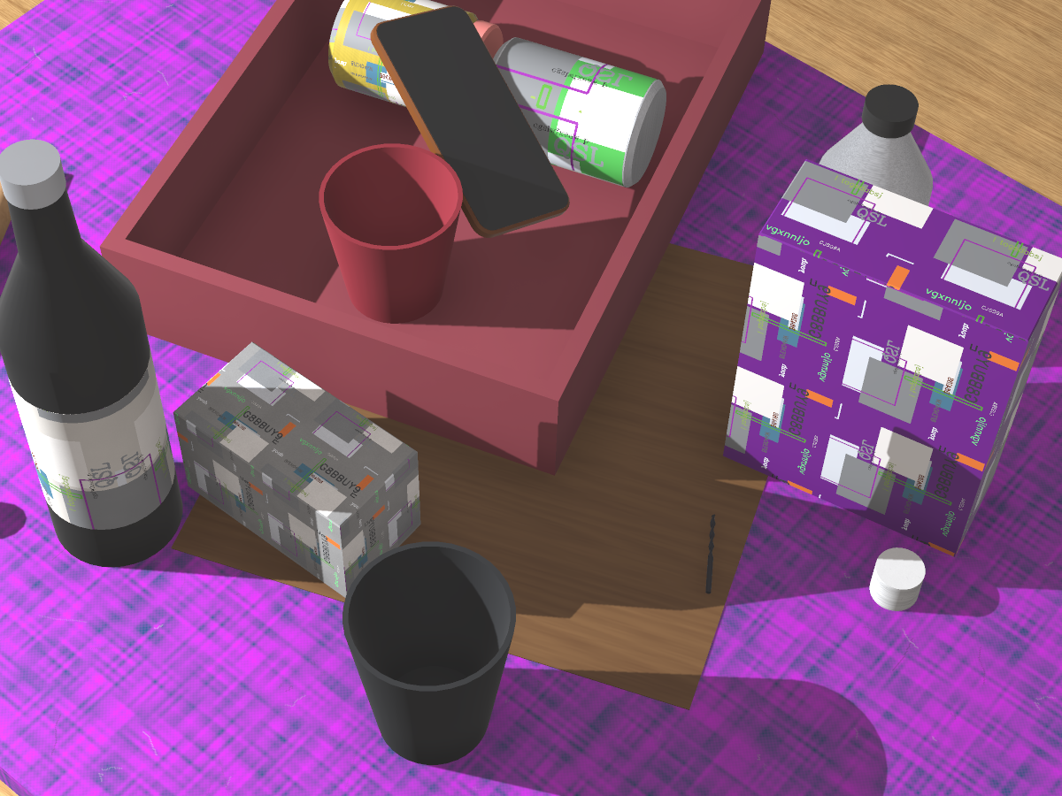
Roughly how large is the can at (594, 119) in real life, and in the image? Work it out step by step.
Real size ≈ 10.2 cm
Edges: (513, 95), (658, 138)
Size in pixels = √((658 - 513)² + (138 - 95)²) = 151 px
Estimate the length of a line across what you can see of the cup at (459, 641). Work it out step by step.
Real size ≈ 8.5 cm
Edges: (360, 678), (515, 621)
Size in pixels = √((515 - 360)² + (678 - 621)²) = 165 px
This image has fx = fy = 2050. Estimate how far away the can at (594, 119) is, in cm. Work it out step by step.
Depth = focal length · real size / size in pixels = 2050 · 10.2 / 151 = 138.5 cm
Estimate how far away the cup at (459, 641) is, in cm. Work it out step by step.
Depth = focal length · real size / size in pixels = 2050 · 8.5 / 165 = 105.6 cm
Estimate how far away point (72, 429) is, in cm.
108.4
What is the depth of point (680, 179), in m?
1.314
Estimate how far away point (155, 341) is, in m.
1.294
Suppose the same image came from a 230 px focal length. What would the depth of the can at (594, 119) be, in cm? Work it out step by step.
Depth = focal length · real size / size in pixels = 230 · 10.2 / 151 = 15.5 cm
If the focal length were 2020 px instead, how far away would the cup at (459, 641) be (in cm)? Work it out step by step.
Depth = focal length · real size / size in pixels = 2020 · 8.5 / 165 = 104.1 cm
